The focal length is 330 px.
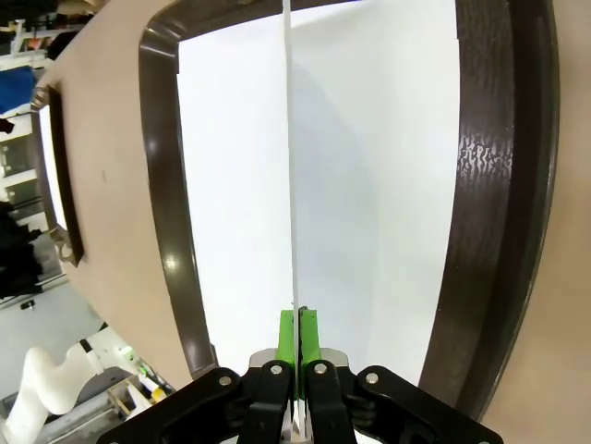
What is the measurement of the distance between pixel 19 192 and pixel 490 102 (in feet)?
14.472

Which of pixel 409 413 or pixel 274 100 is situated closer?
pixel 409 413

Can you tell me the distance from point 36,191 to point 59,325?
70.73 inches

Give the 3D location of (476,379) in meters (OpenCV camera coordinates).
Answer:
(0.102, 0.085, 0.160)

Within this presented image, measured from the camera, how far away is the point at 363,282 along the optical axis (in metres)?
0.195

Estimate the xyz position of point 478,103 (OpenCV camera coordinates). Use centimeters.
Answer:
(8.1, -5.8, 12.7)

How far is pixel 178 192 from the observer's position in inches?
11.15

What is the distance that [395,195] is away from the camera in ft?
0.548

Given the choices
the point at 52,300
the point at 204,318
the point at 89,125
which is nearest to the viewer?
the point at 204,318

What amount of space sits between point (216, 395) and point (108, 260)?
1.666 ft

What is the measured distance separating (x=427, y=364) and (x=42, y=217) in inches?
173.29

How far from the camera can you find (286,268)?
0.762 ft

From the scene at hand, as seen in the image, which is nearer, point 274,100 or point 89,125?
point 274,100

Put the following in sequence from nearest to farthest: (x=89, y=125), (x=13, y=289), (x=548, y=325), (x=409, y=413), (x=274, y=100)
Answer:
1. (x=409, y=413)
2. (x=548, y=325)
3. (x=274, y=100)
4. (x=89, y=125)
5. (x=13, y=289)

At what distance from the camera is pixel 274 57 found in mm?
184

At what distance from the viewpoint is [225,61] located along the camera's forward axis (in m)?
0.209

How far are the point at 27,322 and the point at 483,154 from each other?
4858mm

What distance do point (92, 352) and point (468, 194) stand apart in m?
1.000

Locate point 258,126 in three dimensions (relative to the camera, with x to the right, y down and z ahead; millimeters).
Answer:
(-26, -69, 209)

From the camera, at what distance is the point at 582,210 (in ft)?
0.367

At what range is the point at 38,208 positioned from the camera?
10.327 ft

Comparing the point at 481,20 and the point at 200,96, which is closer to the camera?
the point at 481,20

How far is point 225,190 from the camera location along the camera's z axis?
248 millimetres
